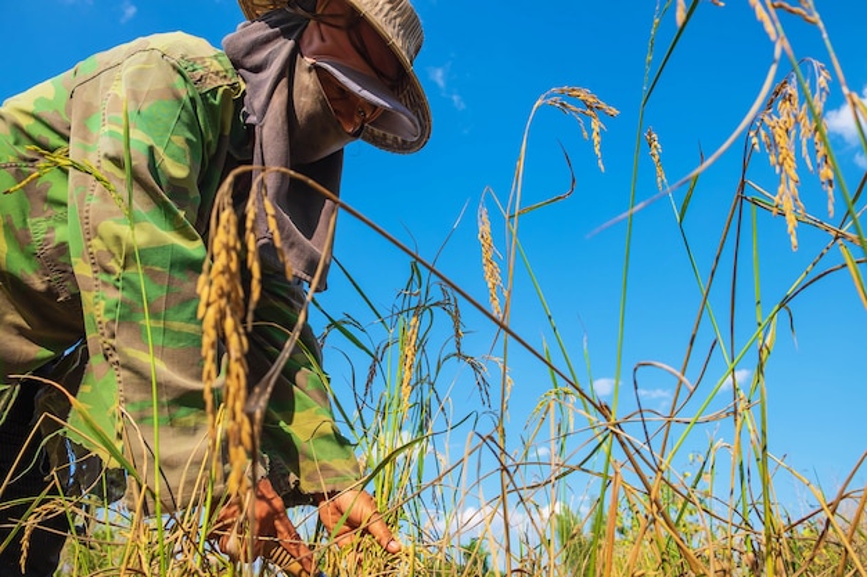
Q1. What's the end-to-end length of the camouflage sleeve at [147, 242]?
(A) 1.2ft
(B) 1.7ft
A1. B

